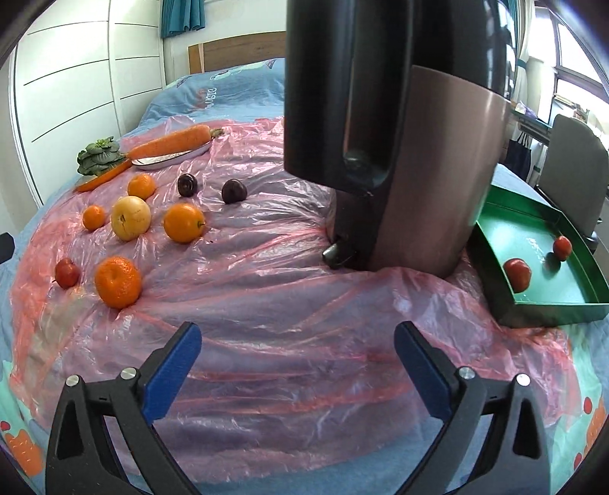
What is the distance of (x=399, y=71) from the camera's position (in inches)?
3.32

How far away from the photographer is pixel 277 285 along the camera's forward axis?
0.529 ft

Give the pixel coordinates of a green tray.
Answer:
(552, 305)

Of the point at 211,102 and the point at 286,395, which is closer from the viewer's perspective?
the point at 286,395

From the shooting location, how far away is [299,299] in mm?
151

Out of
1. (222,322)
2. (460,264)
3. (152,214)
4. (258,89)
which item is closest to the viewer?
(222,322)

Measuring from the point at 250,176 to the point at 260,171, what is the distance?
0.047ft

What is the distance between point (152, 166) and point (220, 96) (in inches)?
31.86

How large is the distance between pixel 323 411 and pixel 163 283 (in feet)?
0.51

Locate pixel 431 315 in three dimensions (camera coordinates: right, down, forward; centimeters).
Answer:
(8.6, 3.8, 13.0)

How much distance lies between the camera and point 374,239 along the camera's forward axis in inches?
6.37

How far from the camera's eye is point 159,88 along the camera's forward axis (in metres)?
1.23

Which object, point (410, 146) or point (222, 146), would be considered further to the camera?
point (222, 146)

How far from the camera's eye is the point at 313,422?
0.10 m

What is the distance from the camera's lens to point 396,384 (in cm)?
10.9

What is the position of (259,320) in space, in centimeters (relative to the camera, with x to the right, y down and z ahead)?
(-2.4, 4.1, 14.3)

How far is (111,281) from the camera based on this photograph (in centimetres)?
14.6

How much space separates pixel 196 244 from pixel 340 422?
18.2 centimetres
